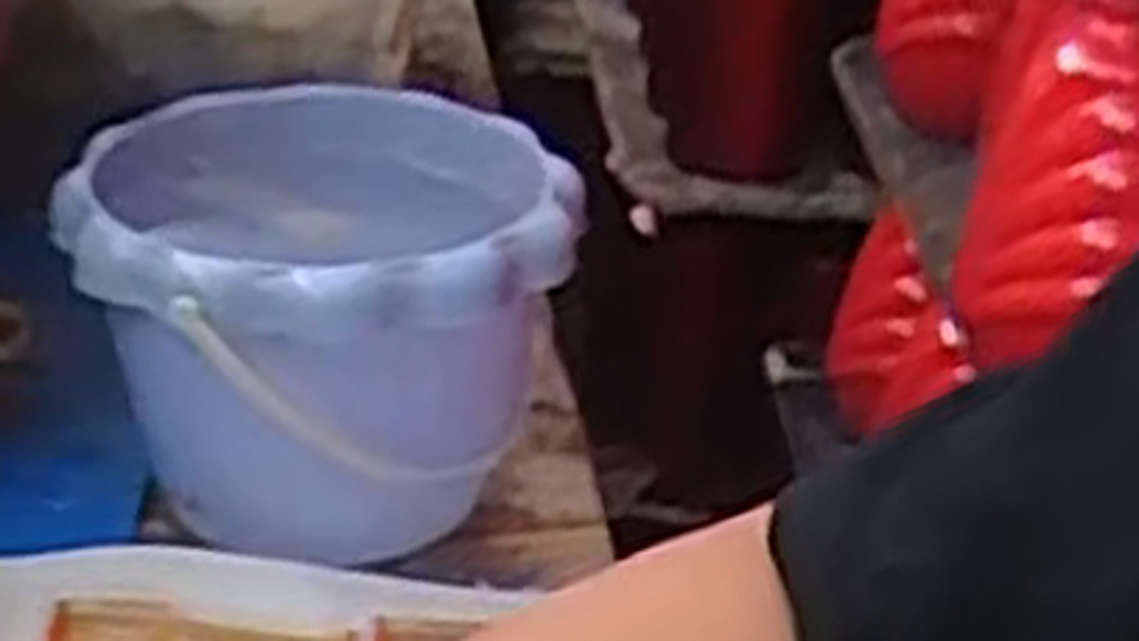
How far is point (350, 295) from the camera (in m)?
0.647
